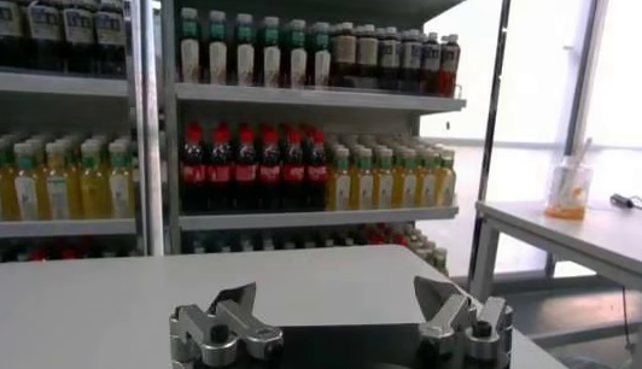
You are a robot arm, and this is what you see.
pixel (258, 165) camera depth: 117.6 cm
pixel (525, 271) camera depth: 236.7 cm
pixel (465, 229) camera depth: 203.6 cm
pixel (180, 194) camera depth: 112.6 cm
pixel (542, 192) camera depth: 226.1 cm
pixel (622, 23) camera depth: 219.7 cm
